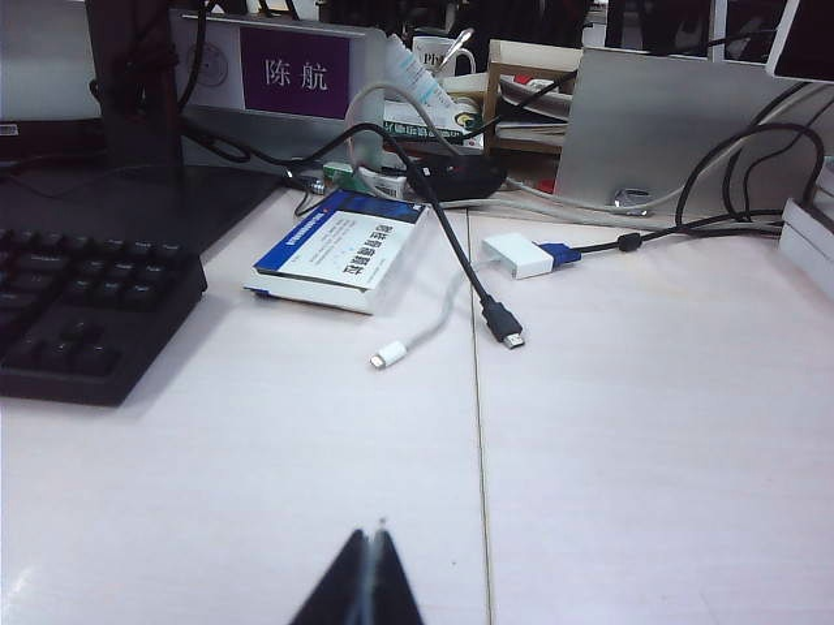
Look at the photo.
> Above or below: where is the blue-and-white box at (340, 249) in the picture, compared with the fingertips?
In the picture, the blue-and-white box at (340, 249) is above the fingertips.
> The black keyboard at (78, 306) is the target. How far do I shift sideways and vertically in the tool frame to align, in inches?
Aligning the claw with the black keyboard at (78, 306) in the end effector's frame takes 8.1 inches to the left and 3.6 inches down.
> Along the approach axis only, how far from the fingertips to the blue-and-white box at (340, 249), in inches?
14.7 inches ahead.
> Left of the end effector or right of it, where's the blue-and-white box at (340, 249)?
Left!
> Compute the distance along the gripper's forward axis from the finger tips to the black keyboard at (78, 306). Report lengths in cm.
Around 25.3 centimetres to go.
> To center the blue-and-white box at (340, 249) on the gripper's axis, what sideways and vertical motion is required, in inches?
Move the gripper 2.5 inches to the left and 4.1 inches down.
